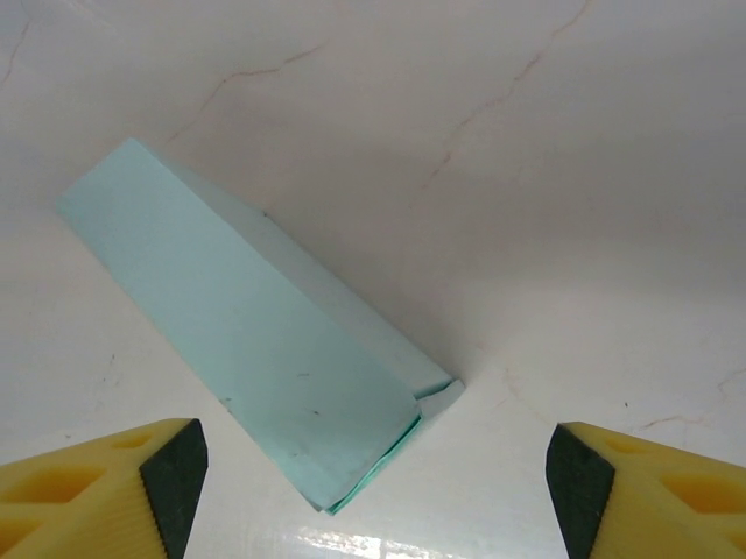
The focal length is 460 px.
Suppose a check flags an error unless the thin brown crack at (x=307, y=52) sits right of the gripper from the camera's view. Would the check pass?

No

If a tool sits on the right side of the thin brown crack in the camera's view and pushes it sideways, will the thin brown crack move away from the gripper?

Yes

